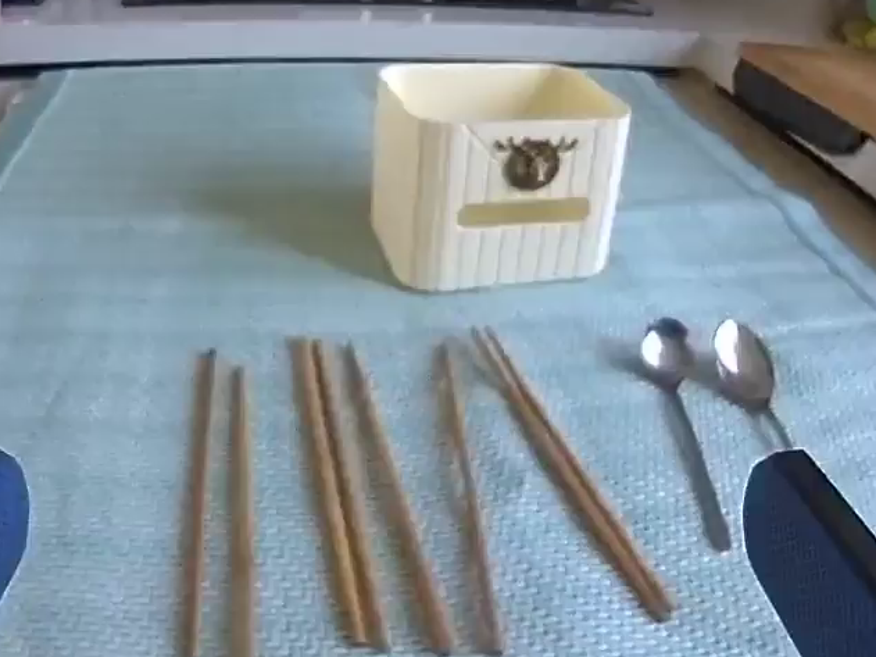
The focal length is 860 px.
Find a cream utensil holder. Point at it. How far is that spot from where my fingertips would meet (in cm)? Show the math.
Where the fingertips would meet: pixel (378, 436), depth ≈ 13.1 cm
Cream utensil holder: pixel (499, 165), depth ≈ 55.6 cm
Ahead = object depth − fingertip depth = 55.6 − 13.1 = 42.5 cm
Right of the fingertips ≈ 7.8 cm
Down from the fingertips ≈ -6.5 cm
Straight-line distance = √(ahead² + right² + down²) = √(42.5² + 7.8² + (-6.5)²) = 43.7 cm
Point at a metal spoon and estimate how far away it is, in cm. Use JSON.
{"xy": [668, 354], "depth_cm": 50.4}
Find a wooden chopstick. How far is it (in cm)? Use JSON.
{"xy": [383, 454], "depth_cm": 43.4}
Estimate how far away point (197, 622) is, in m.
0.330
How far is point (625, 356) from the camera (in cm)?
53.1
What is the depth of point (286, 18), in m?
1.044
